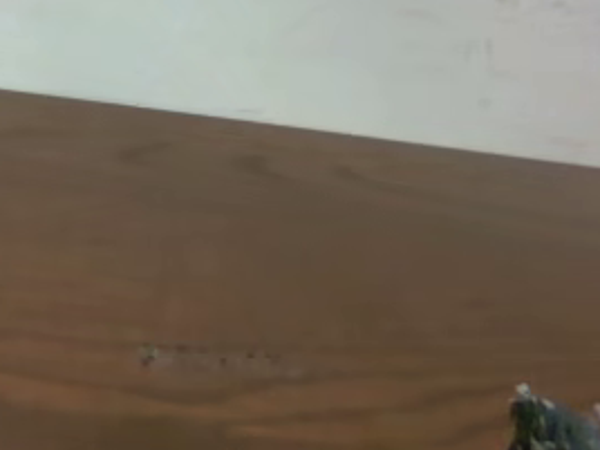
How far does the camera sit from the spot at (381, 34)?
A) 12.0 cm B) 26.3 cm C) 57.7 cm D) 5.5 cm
C
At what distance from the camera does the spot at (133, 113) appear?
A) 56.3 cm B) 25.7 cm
A
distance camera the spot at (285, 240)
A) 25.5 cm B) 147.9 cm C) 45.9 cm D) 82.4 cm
C
